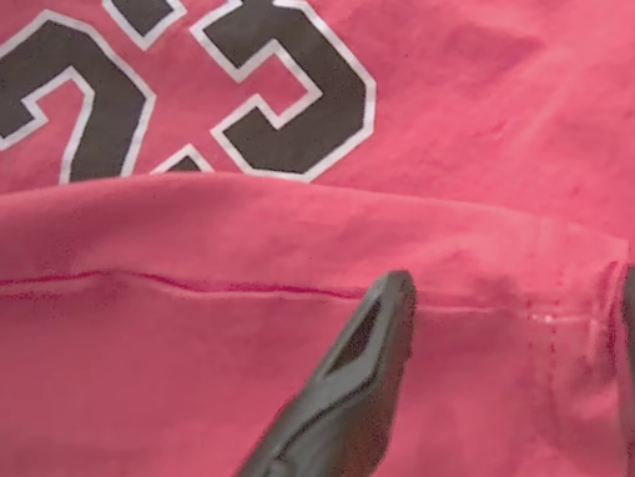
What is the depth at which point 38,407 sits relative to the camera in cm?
14.7

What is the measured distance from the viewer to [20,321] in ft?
0.497

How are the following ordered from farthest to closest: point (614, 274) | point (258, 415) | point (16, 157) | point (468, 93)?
point (16, 157) > point (468, 93) > point (258, 415) > point (614, 274)

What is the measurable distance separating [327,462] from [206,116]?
0.121 metres

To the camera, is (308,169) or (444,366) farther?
(308,169)

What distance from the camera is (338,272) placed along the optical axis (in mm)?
126

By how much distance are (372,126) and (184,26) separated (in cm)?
5.7

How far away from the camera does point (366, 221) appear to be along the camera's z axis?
125mm

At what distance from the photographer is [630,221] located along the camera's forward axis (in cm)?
11.3

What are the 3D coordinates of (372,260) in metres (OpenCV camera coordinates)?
(0.011, 0.004, 0.124)

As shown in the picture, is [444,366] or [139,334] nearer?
[444,366]

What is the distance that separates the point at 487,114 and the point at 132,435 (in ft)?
0.354

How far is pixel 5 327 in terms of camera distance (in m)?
0.152

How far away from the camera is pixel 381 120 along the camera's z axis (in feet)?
0.552

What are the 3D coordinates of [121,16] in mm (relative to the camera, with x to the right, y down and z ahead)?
(-50, -60, 187)

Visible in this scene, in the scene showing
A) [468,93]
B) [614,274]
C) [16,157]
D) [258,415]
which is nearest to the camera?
[614,274]

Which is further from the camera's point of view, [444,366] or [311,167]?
[311,167]

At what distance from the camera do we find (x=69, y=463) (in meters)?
0.143

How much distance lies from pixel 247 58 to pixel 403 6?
0.146ft

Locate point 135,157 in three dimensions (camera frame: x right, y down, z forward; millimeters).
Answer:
(-45, -21, 181)

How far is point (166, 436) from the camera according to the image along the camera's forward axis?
137mm

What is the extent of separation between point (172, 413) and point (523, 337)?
74mm

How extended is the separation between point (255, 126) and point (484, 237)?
8.3 centimetres
